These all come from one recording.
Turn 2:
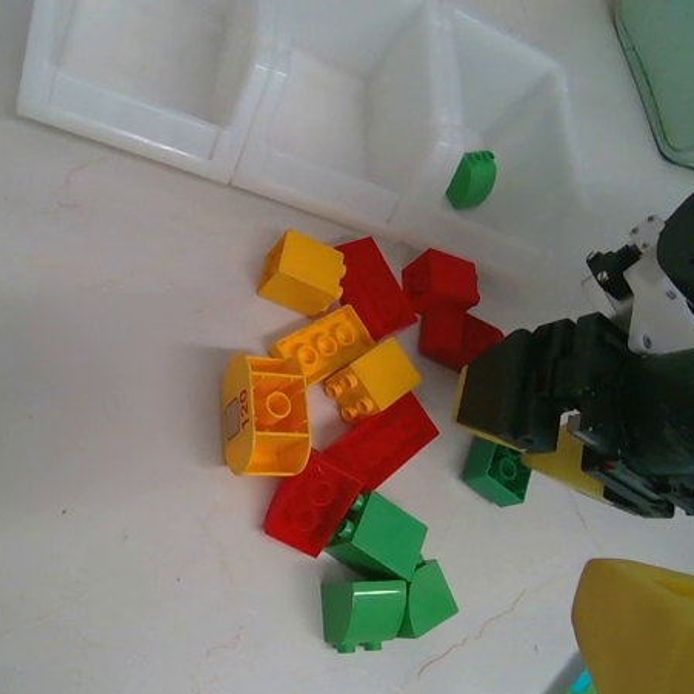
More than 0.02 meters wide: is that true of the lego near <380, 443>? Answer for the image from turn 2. Yes
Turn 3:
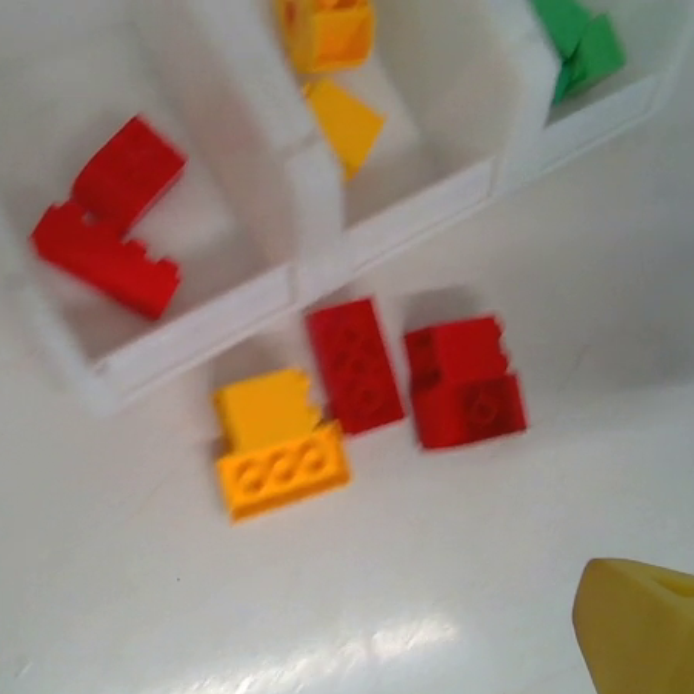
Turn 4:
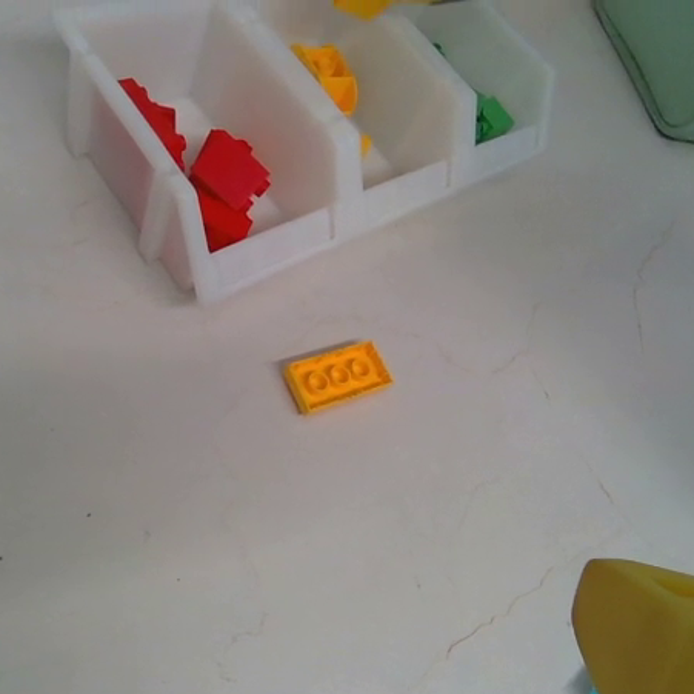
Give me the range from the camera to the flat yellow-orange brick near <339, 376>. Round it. Approx. 0.37 meters
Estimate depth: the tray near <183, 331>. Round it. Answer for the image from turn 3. Approx. 0.26 meters
